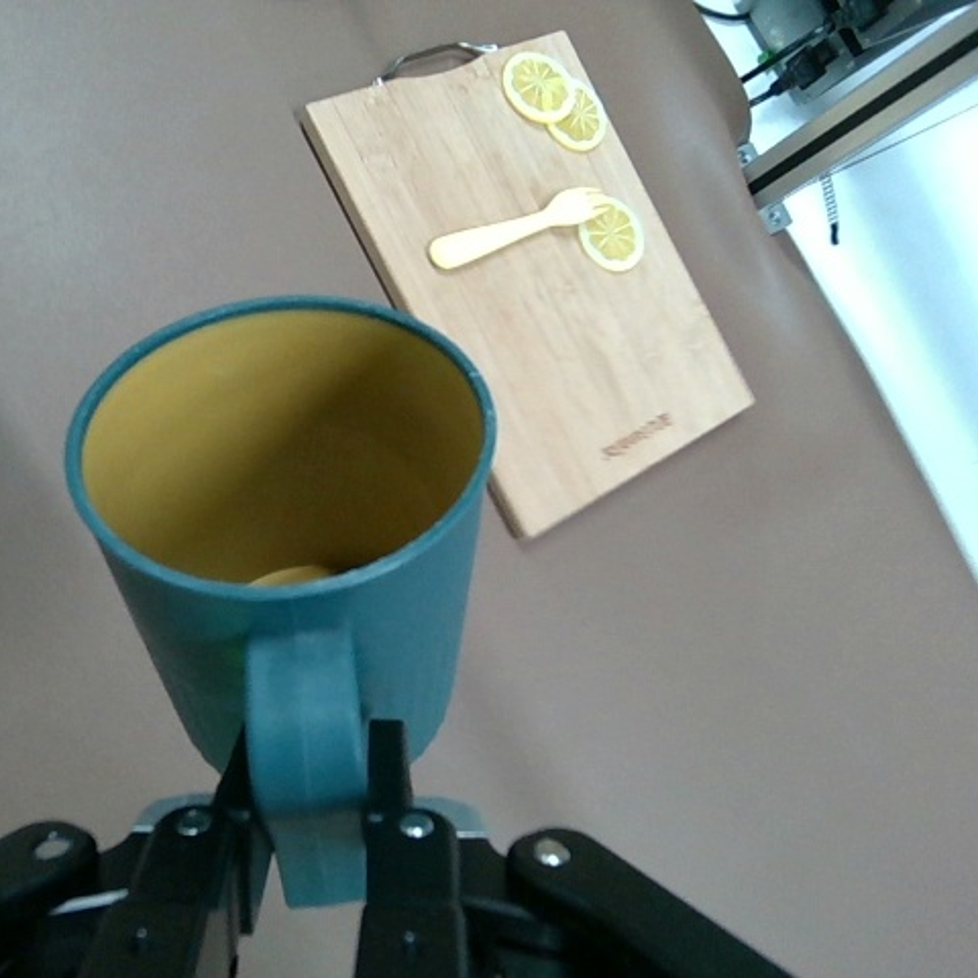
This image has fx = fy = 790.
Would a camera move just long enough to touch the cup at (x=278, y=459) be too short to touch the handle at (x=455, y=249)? Yes
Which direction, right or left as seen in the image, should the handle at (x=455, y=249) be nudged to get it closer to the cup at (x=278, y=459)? Left
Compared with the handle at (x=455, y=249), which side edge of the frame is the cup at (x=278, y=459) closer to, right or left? Left
